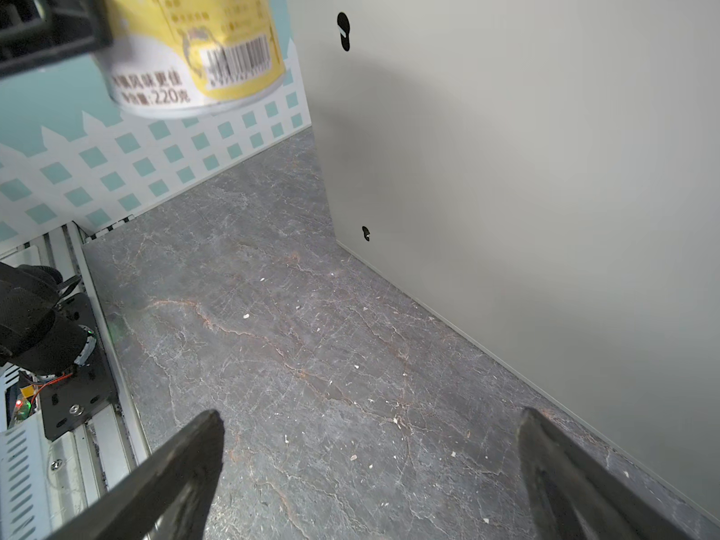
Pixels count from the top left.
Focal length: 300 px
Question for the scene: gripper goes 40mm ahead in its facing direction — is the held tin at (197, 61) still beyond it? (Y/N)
Y
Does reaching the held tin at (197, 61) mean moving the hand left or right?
left
